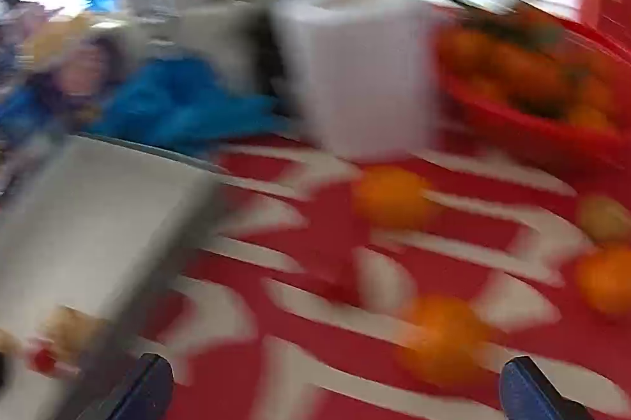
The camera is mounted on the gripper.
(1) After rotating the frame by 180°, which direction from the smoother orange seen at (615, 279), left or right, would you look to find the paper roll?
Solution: right
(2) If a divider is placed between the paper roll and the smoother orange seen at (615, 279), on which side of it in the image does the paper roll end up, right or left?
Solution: left
